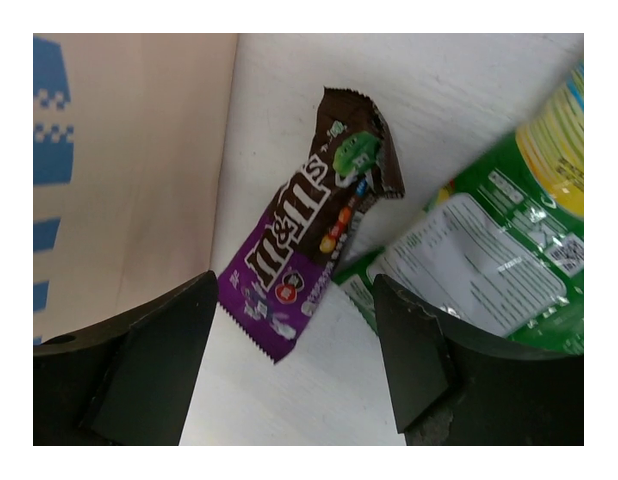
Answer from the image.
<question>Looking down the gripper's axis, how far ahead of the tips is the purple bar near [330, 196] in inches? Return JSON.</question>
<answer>{"answer_in": 1.1}</answer>
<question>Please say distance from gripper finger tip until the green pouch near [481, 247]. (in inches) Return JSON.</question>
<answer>{"answer_in": 3.1}</answer>
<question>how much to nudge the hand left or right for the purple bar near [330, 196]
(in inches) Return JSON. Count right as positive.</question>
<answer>{"right_in": 0.6}</answer>
